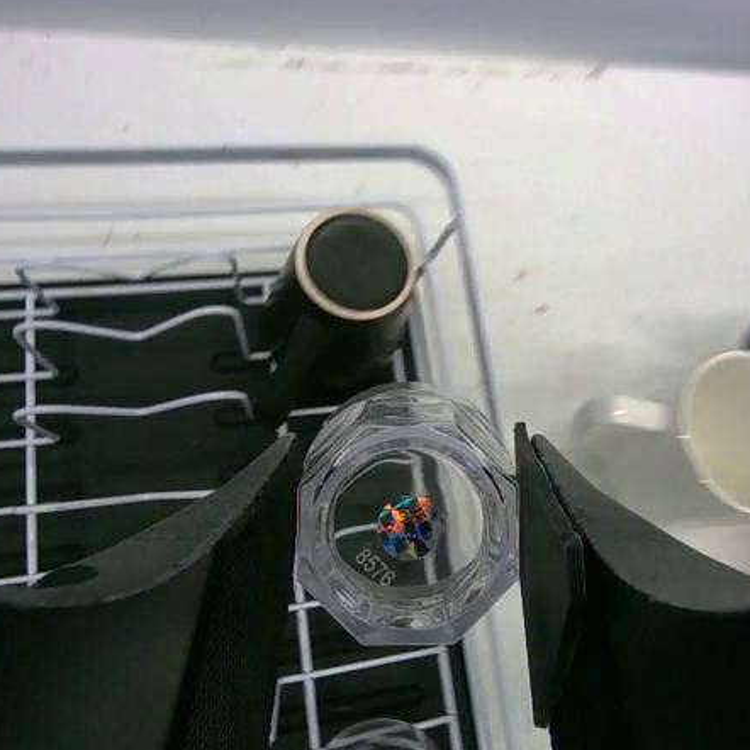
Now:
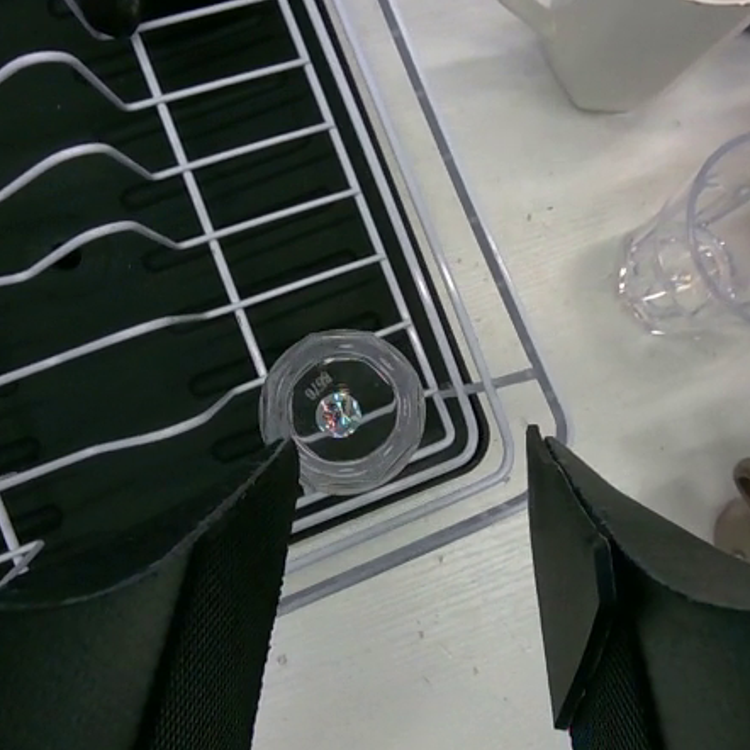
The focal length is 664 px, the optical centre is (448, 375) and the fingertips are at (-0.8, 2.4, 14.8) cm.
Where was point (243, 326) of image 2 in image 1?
[308, 699]
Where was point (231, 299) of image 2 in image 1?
[304, 669]
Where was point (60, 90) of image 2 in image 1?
[203, 433]
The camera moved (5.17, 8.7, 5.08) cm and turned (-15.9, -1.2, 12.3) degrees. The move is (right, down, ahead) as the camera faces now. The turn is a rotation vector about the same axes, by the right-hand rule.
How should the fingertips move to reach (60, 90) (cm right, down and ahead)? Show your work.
Same point in image 1: (203, 433)
Lens distortion: small
Without the rotation = (203, 433) rotated by (15.9, 1.2, -12.3) degrees = (216, 299)
Parallax in y = 299 - 90 = 209 px
Pixels from centre = 299 - 375 = -76 px
Depth = (focal length * move down - pixels from centre * move ahead) / parallax = (664 * 8.7 - (-76) * 5.08) / 209 = (5776.8 - (-386.08)) / 209 = 6162.88 / 209 = 29.5 cm
Right of the camera: about -17.5 cm
Down from the camera: about -12.8 cm
Offset = (right, down, depth) - fingertips = (-17.5, -12.8, 29.5) - (-0.8, 2.4, 14.8) = (-16.7, -15.2, 14.7) cm
Would the fingertips close on that exact spot? no
